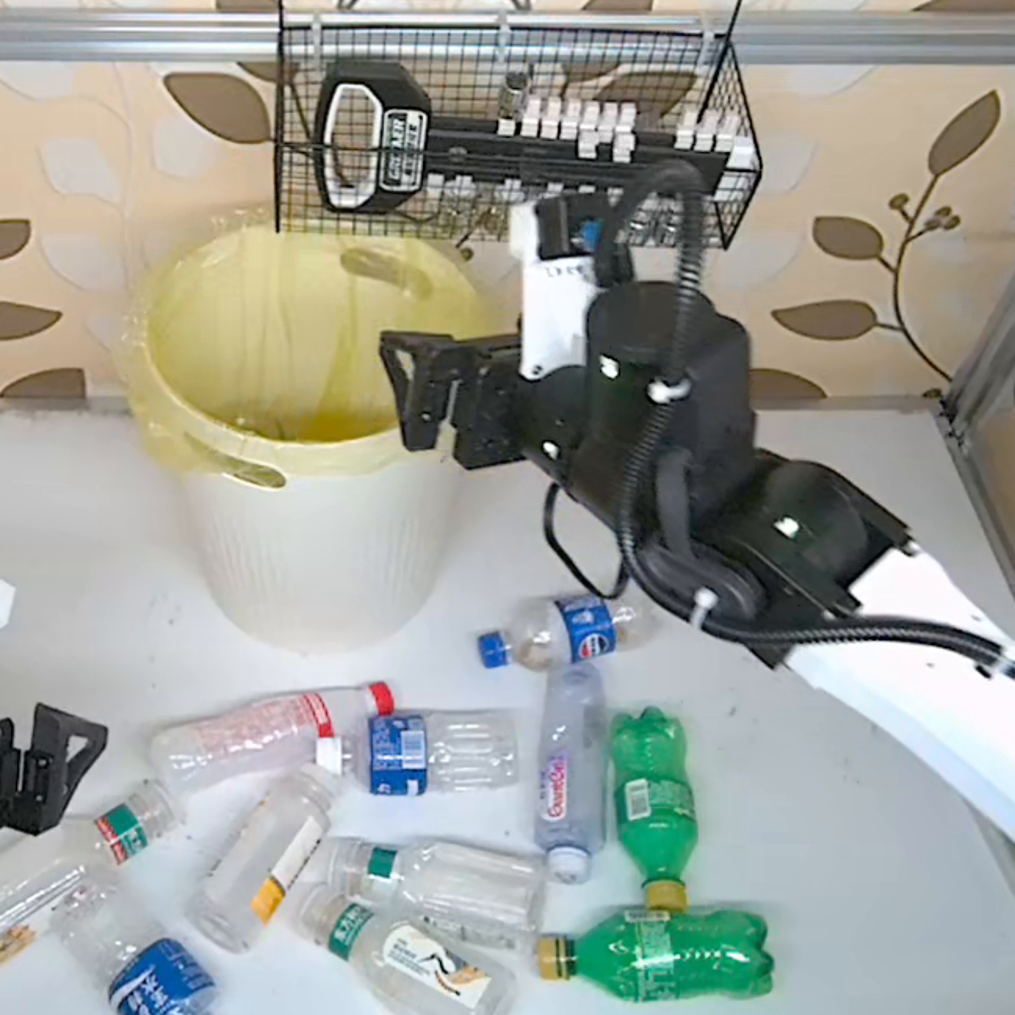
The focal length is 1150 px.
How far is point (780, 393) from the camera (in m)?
1.22
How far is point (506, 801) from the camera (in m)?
0.93
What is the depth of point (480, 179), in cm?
86.6
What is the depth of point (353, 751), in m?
0.93
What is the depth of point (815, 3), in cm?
92.4
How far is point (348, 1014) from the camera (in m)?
0.84
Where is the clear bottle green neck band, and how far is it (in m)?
(480, 898), 0.877 m
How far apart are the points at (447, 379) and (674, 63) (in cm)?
48.2
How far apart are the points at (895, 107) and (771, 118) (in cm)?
10.7
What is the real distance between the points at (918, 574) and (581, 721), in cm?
51.0
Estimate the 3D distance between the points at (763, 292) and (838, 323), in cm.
10.8
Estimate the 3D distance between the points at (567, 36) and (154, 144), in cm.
36.6
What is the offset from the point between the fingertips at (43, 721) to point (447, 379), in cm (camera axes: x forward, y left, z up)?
-12.7, -24.8, 20.3
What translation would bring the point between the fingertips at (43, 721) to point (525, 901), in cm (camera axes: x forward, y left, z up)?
11.0, -32.7, -15.2
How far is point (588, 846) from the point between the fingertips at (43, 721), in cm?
42.4
